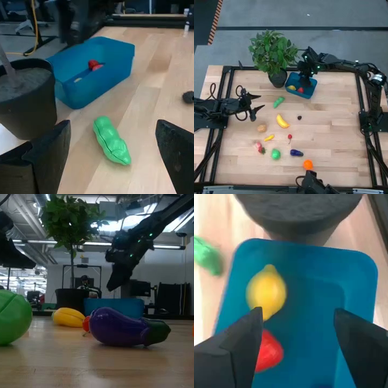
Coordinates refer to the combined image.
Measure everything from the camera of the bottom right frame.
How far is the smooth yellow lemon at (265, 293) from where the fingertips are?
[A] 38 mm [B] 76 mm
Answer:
[B]
